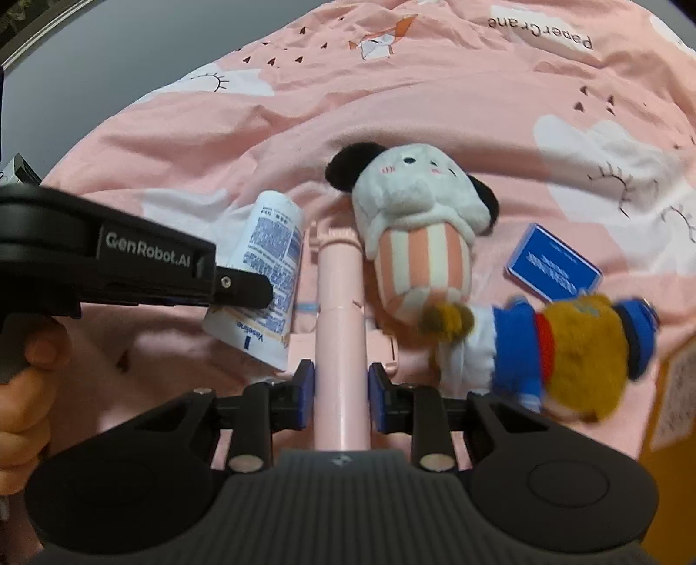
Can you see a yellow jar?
No.
Find a striped plush. Give the pixel, then the depth in mm. Answer none if you can't see it.
(x=418, y=235), 170mm
Between the point at (x=339, y=31) and the point at (x=207, y=221), what's closest to the camera?
The point at (x=207, y=221).
Checking: how far is the point at (x=246, y=402) from my camera right now?
86mm.
Do you see a pink sheet anywhere?
Yes.
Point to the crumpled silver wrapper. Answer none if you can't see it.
none
